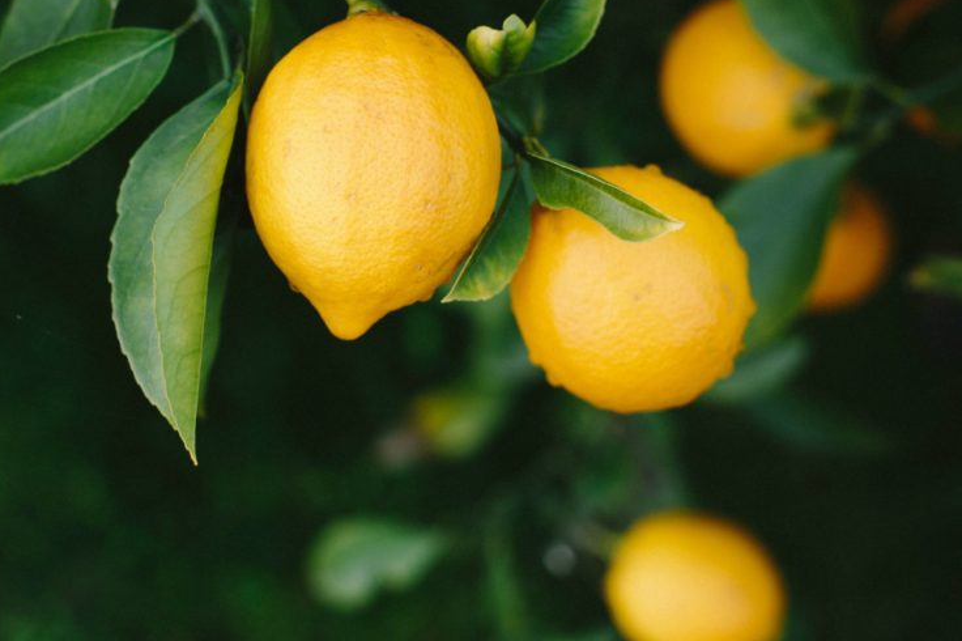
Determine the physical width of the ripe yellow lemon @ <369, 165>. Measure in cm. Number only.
6.4

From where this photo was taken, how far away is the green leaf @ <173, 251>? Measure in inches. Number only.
15.4

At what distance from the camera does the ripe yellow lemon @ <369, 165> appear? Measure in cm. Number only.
40.3

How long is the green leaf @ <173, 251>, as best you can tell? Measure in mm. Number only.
89

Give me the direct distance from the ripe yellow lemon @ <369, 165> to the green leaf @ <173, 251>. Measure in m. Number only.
0.053

